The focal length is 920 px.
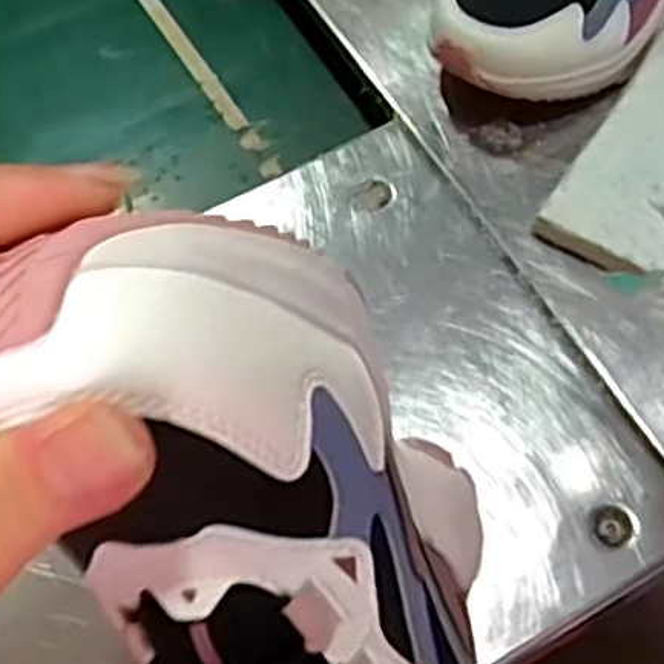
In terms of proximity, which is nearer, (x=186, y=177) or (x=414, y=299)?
(x=414, y=299)

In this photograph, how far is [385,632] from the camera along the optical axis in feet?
0.664

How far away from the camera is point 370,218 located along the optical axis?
0.437m

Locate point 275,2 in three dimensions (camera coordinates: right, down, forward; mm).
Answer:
(-35, -200, 540)

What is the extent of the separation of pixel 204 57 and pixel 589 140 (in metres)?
0.228

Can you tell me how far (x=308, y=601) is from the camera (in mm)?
187

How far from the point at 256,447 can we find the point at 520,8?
1.053ft

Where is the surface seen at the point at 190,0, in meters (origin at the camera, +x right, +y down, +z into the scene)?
(-0.087, -0.203, 0.544)

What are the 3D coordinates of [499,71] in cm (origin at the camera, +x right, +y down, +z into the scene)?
(7.8, -12.2, 42.0)

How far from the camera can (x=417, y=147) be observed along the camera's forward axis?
45.5 cm

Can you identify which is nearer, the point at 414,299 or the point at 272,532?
the point at 272,532

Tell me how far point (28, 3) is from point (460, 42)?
0.290 m

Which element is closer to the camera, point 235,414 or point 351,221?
point 235,414

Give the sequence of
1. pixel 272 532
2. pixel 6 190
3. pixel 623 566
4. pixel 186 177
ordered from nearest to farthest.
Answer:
pixel 6 190
pixel 272 532
pixel 623 566
pixel 186 177

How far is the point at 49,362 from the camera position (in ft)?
0.476

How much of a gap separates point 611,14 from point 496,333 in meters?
0.162

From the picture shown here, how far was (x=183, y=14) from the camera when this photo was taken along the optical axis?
54.0 centimetres

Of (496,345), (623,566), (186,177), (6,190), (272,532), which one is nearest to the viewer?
(6,190)

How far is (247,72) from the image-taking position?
519mm

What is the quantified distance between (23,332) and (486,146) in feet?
1.134

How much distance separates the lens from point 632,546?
37.3 centimetres

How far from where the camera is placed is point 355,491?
0.190 meters

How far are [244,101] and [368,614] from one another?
37.1 cm
